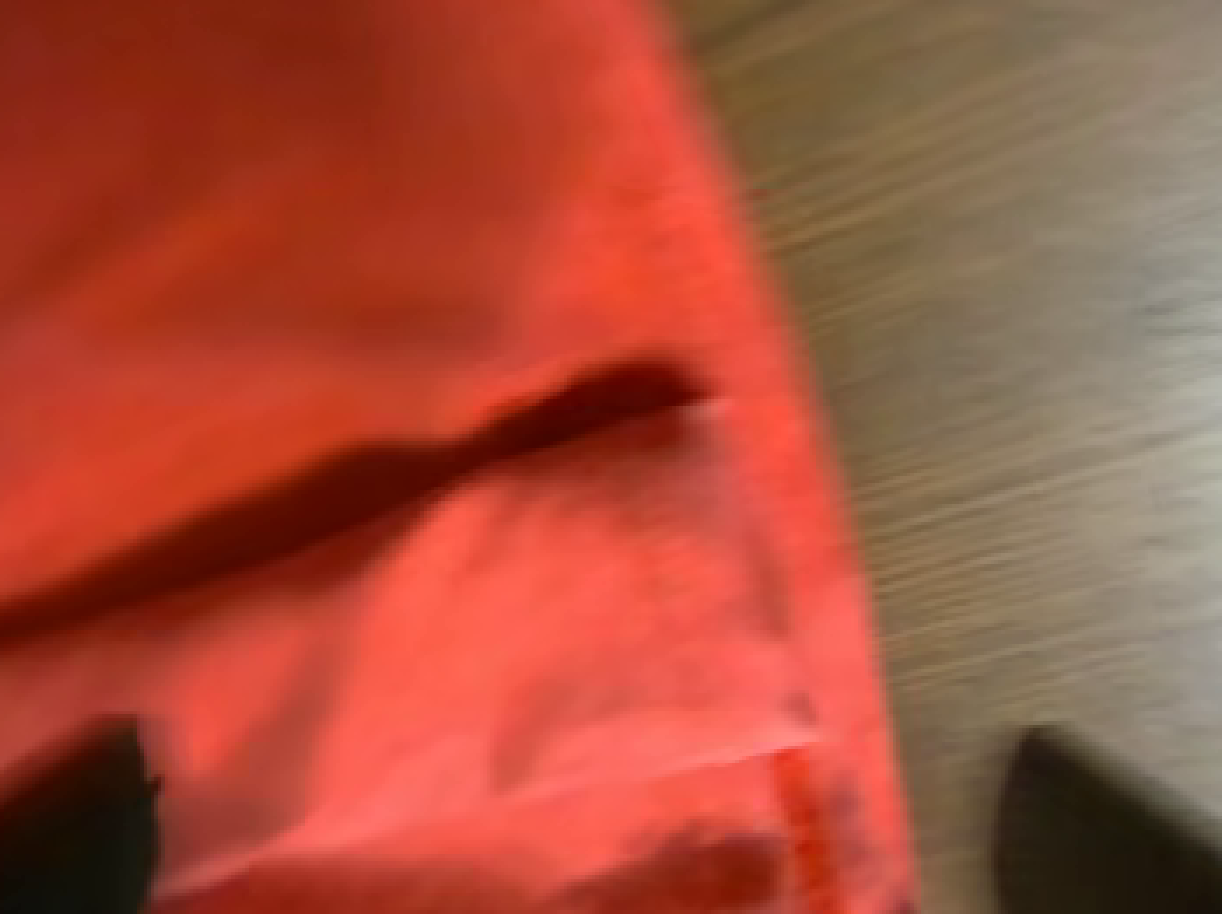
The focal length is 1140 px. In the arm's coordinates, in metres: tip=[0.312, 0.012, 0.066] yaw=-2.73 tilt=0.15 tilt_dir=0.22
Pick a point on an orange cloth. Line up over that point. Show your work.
Orange cloth: at (120, 327)
Going straight down, the gripper lands at: (652, 397)
Error right in the picture ~ -0.081 m
Error up in the picture ~ 0.006 m
Picture right, in the arm's axes = (cos(yaw), sin(yaw)) = (cos(-2.73), sin(-2.73)) = (-0.916, -0.400)
Picture up, in the arm's axes = (-sin(yaw), cos(yaw)) = (0.400, -0.916)
Move = error right * picture right + error up * picture up = -0.081 * (-0.916, -0.400) + 0.006 * (0.400, -0.916) = (0.077, 0.027) m
New position = tip + move = (0.312, 0.012) + (0.077, 0.027) = (0.389, 0.039) m
Length of the move = sqrt(0.077**2 + 0.027**2) = 0.082 m
Lined up before moving (within 0.02 m)? 0.082 >= 0.02, so no
